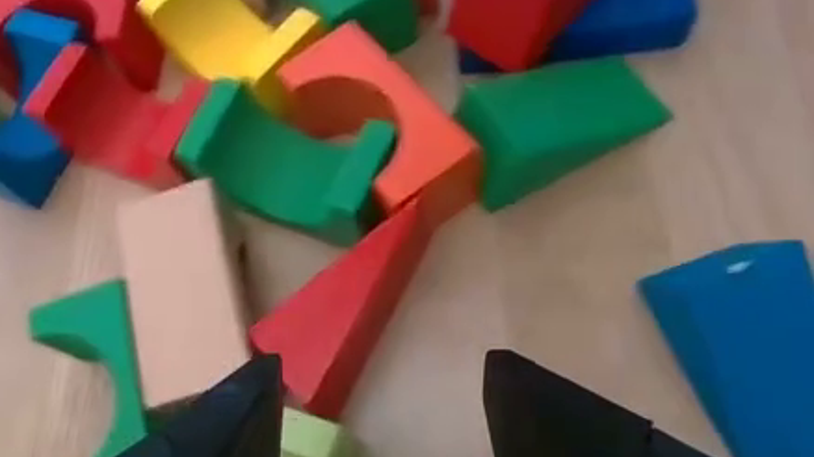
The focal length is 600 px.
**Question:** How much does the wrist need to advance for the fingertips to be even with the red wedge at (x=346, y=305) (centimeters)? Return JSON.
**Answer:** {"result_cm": 4.4}

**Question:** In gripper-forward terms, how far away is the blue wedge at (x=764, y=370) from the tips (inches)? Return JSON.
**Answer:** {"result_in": 1.1}

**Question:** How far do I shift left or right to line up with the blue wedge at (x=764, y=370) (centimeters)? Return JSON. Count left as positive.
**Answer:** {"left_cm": -9.2}

